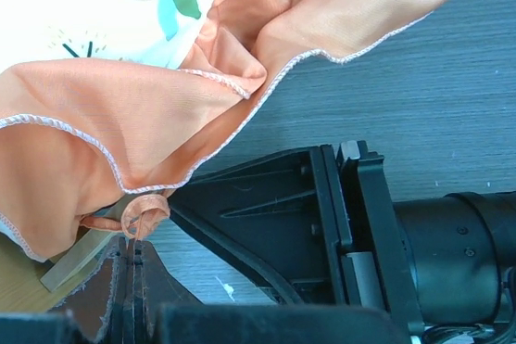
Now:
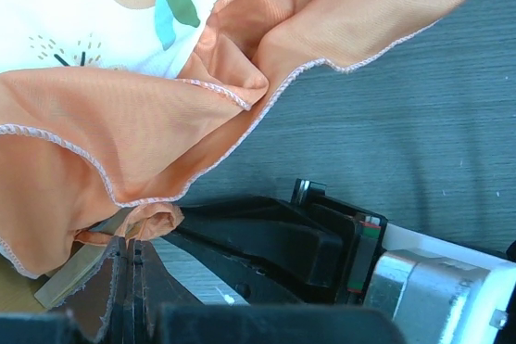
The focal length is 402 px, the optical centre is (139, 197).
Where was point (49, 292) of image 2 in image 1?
[54, 277]
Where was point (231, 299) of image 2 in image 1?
[230, 289]
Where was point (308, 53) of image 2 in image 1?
[305, 44]
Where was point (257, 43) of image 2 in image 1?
[255, 35]
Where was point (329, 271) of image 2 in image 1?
moved
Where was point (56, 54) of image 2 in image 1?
[64, 43]
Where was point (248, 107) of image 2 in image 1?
[248, 95]
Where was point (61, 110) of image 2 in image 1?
[70, 97]
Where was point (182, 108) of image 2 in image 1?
[184, 96]
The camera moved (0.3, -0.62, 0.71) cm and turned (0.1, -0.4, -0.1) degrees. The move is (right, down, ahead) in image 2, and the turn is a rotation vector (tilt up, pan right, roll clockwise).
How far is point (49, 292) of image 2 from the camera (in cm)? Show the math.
In image 1: (54, 277)
Lens distortion: small
Without the rotation = (54, 277) rotated by (-0.1, 0.4, 0.1) degrees = (57, 277)
Disparity in y = 277 − 292 = -15 px
Pixels from centre = 277 − 197 = 80 px
Depth = (focal length × move down − pixels from centre × move ahead) ÷ disparity = (402 × (-0.62) − 80 × 0.71) ÷ (-15) = (-249.24 − 56.8) ÷ (-15) = -306.04 ÷ (-15) = 20.4 cm
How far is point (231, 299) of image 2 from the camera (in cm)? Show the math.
In image 1: (230, 289)
Lens distortion: small
Without the rotation = (230, 289) rotated by (-0.1, 0.4, 0.1) degrees = (233, 290)
Disparity in y = 290 − 299 = -9 px, too small to triangulate
Depth by eye ≈ 29.7 cm
